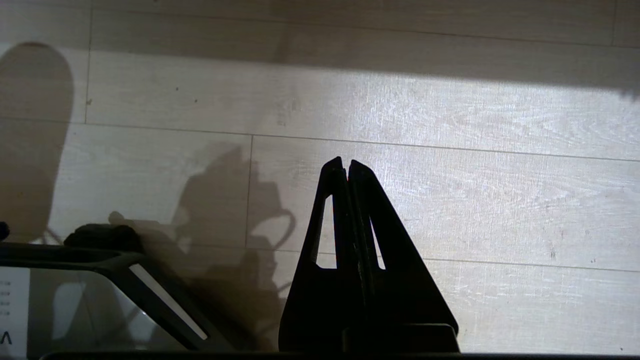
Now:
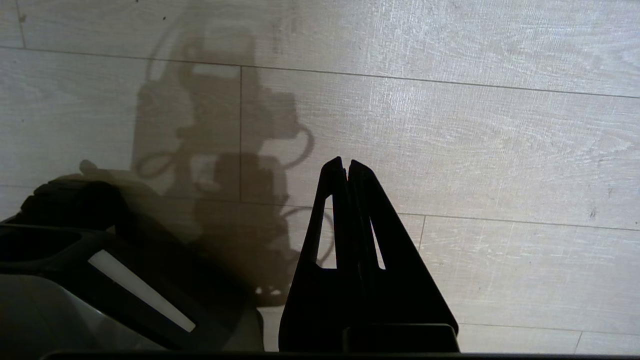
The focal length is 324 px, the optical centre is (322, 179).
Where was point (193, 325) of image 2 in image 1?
[205, 335]
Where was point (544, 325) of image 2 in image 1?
out of view
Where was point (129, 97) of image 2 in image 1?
[160, 159]
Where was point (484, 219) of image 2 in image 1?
[459, 260]
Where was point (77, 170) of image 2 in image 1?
[106, 220]
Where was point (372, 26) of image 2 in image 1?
[353, 105]
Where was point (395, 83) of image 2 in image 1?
[373, 146]
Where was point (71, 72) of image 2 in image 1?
[117, 140]
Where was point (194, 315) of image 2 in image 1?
[205, 326]
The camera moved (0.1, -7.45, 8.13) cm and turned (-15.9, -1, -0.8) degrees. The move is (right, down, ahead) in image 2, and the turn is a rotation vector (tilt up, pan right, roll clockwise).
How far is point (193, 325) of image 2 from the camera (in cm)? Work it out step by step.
In image 1: (205, 335)
Lens distortion: small
With the camera's turn undone = (205, 335) rotated by (15.9, 1, 0.8) degrees = (220, 233)
Shift in y = 233 - 325 = -92 px
Pixels from centre = 233 - 179 = 54 px
Depth = (focal length * move down - pixels from centre * move ahead) / shift = (324 * (-7.45) - 54 * 8.13) / (-92) = (-2413.8 - 439.02) / (-92) = -2852.82 / (-92) = 31.0 cm
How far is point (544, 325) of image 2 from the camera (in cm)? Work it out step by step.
In image 1: out of view, so can't triangulate
Estimated depth ~ 55.4 cm
